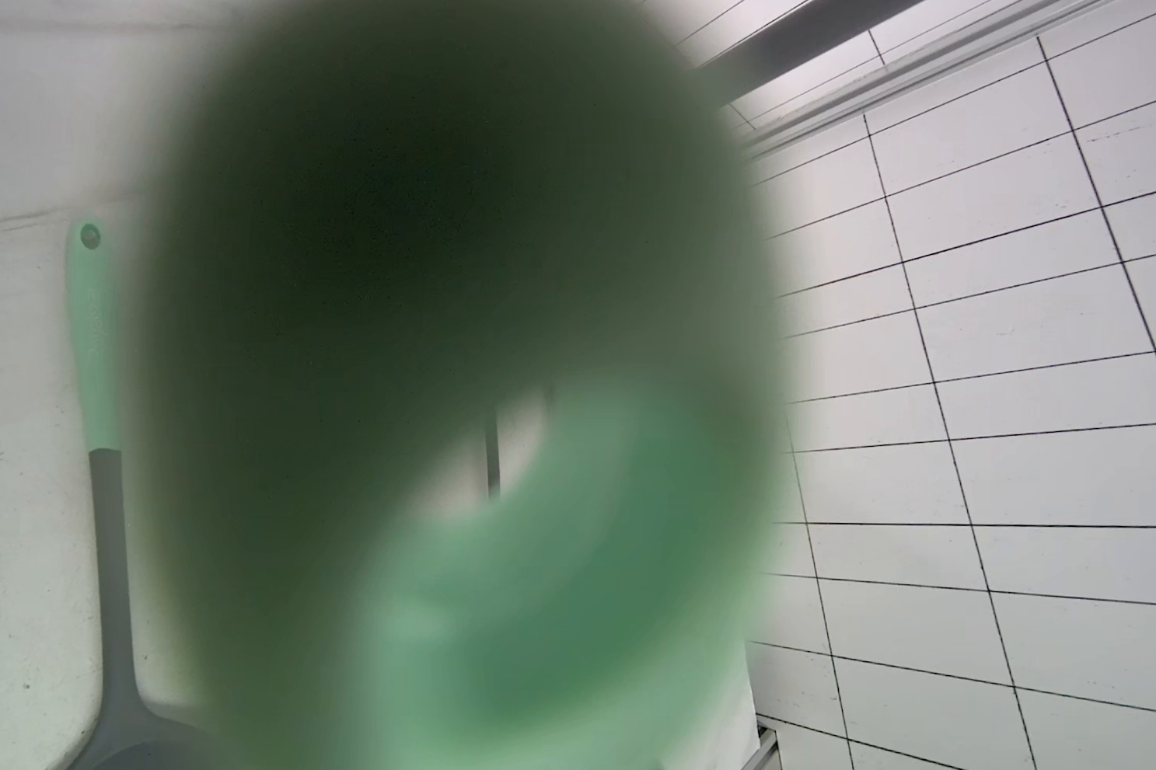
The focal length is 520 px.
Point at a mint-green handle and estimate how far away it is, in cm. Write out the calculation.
Location: (91, 280)
Edge pixels: (89, 219), (96, 448)
Size in pixels = √((96 − 89)² + (448 − 219)²) = 229 px
Physical size ≈ 10.8 cm
Distance from the camera = focal length × physical size ÷ size in pixels = 520 × 10.8 ÷ 229 = 24.5 cm
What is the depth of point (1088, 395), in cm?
48.5
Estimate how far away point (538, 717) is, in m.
0.13
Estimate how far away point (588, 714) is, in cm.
14.2
